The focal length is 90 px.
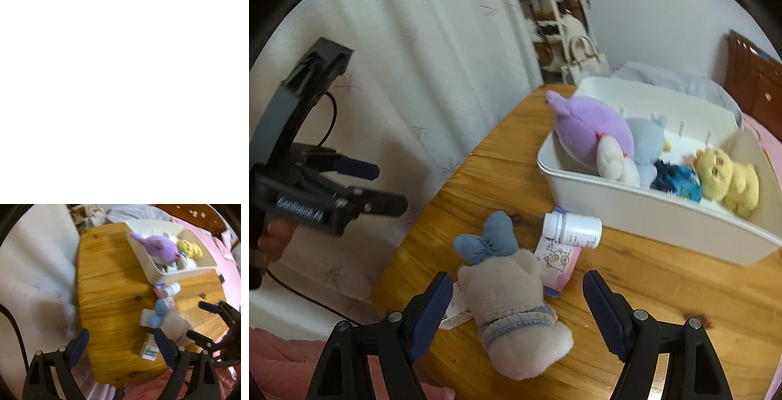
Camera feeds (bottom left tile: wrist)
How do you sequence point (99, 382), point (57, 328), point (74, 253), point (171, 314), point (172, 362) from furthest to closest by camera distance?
point (74, 253) → point (57, 328) → point (99, 382) → point (171, 314) → point (172, 362)

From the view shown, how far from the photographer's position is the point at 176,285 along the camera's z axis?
0.623 ft

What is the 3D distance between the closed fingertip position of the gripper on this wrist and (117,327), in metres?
0.099

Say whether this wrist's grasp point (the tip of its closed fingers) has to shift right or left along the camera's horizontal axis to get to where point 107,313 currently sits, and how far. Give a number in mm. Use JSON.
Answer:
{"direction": "left", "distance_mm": 35}

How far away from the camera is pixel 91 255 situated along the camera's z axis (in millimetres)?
278

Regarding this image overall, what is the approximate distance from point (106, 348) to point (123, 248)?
314mm

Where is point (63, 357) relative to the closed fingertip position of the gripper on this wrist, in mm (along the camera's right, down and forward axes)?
(-49, 10, -72)

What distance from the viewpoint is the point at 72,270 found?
30.2 cm

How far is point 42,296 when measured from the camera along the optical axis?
16.9 cm

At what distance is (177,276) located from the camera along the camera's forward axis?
0.184 metres

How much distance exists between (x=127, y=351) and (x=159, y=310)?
0.130 meters

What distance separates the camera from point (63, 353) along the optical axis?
0.063 meters

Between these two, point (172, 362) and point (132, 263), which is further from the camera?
point (132, 263)

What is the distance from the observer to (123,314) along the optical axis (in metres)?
0.232

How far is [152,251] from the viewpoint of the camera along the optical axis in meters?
0.156

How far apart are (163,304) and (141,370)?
0.597 feet

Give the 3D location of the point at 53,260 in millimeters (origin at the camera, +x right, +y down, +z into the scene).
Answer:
(-199, -133, 196)

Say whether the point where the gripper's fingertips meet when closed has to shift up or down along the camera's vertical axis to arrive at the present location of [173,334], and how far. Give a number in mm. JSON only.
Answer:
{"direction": "down", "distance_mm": 24}

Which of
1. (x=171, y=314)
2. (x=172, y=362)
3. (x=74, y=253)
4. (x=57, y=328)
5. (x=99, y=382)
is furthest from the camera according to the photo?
(x=74, y=253)

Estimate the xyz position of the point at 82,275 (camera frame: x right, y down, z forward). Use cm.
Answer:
(-12.1, -9.3, 26.3)

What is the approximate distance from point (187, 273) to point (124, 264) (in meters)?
0.182

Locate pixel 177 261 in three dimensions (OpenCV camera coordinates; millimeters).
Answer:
(117, -89, 148)

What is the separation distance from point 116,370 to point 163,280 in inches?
10.09

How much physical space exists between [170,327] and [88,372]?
0.403 meters

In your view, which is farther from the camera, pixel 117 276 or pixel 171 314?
pixel 117 276

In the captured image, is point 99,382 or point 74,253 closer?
point 99,382

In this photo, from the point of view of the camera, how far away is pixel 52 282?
26.4cm
